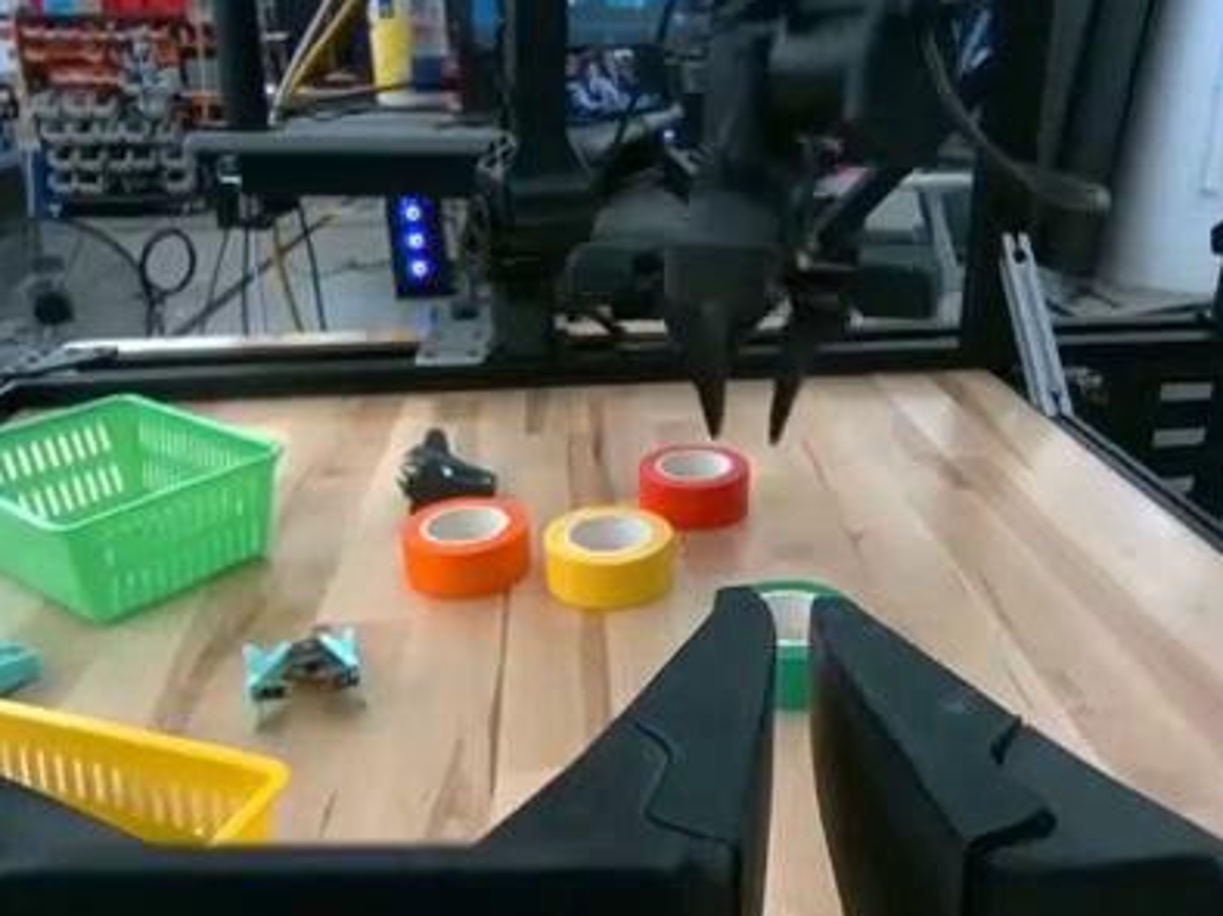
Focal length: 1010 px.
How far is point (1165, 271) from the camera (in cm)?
359.5
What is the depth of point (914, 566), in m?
0.504
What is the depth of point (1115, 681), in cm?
42.1
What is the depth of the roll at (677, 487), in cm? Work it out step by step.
Actual span ≈ 5.8 cm
Edge pixels: (637, 487), (746, 487)
Span in the image = 746 - 637 = 109 px
Depth = focal length * actual span / span in the image = 1010 * 5.8 / 109 = 53.7 cm
